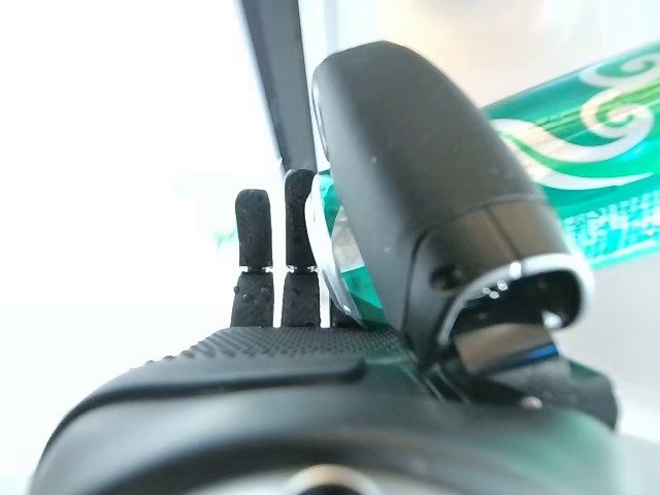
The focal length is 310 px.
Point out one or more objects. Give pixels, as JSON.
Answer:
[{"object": "can", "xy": [584, 129]}]

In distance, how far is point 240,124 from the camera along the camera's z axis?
1.264 feet

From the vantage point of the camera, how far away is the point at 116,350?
38.9 cm

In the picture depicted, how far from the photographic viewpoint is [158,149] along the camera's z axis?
37.3 centimetres
